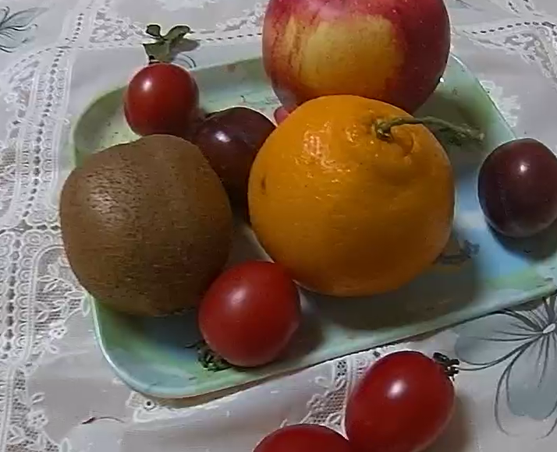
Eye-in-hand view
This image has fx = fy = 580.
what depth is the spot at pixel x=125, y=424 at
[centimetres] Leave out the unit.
17
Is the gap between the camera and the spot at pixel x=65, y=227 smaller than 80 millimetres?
no
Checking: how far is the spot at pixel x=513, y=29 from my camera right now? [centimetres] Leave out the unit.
30
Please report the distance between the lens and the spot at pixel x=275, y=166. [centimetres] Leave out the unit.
18
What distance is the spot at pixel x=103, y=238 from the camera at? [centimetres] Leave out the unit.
18
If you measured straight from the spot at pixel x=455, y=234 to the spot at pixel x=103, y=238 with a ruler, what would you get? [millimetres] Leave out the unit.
137
